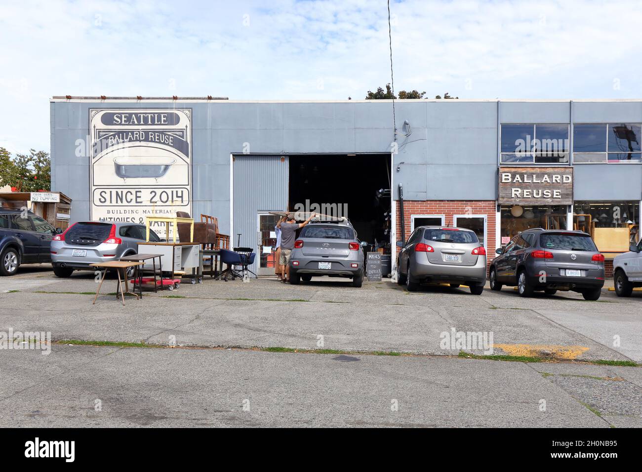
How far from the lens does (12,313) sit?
334 inches

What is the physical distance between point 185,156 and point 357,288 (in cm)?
1032

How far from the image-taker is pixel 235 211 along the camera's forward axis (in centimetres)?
2091

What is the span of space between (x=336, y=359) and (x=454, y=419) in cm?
229

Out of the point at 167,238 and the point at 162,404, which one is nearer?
the point at 162,404

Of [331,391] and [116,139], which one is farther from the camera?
[116,139]

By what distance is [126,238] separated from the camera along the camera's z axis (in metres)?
14.1

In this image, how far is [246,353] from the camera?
259 inches

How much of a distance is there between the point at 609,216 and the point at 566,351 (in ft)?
53.1

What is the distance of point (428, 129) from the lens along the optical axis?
2062cm

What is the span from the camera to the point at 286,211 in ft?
66.5

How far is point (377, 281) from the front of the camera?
17.2 m

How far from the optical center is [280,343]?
23.2 feet

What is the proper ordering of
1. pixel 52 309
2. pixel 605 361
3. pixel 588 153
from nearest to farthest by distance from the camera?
pixel 605 361
pixel 52 309
pixel 588 153

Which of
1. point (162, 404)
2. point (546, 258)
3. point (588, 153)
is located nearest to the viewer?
point (162, 404)

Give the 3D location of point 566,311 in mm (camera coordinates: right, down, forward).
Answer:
(4659, 1428, 10328)

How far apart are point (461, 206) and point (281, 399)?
17.1m

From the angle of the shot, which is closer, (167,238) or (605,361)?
(605,361)

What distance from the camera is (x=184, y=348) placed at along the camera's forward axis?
6824 millimetres

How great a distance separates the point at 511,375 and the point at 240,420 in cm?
312

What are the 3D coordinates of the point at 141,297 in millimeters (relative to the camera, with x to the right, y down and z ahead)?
(-3417, 1170, 10367)

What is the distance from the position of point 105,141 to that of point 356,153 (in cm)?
956
